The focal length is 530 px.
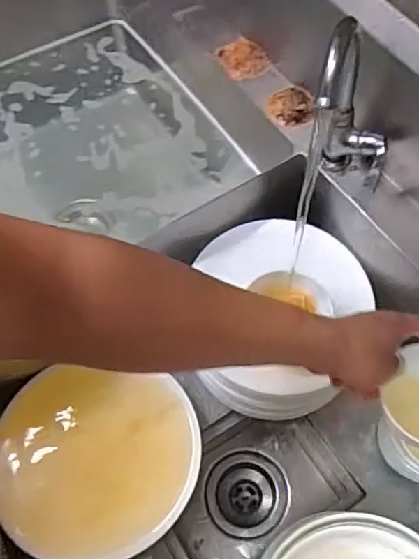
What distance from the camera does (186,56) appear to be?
0.97 metres

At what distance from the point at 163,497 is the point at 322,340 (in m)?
0.32

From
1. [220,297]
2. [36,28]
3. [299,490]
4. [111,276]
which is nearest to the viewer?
[111,276]

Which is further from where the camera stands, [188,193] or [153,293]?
[188,193]

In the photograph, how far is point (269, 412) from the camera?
656 mm

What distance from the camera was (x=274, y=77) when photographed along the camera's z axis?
0.73 metres

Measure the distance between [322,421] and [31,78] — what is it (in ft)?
2.38

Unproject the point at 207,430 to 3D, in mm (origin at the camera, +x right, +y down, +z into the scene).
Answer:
(-3, 208, 719)

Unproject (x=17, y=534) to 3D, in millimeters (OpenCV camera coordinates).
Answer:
(-223, 297, 610)

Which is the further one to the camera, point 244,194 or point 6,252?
point 244,194

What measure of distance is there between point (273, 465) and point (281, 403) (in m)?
0.18

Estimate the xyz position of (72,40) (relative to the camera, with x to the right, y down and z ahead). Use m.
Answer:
(-0.240, -0.422, 0.953)

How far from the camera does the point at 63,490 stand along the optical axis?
25.14 inches

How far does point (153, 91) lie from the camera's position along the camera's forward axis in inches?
35.74

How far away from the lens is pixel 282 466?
0.75 m

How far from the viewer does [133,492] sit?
0.63m

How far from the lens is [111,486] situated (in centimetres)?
63.9

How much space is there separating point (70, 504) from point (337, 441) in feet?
1.14

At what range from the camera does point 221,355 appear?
414 mm

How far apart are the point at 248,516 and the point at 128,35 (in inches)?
32.61

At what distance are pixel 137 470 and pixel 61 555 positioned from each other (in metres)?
0.12

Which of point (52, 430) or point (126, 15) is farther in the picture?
point (126, 15)

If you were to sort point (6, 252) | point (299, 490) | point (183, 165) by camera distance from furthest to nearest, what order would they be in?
point (183, 165) > point (299, 490) > point (6, 252)
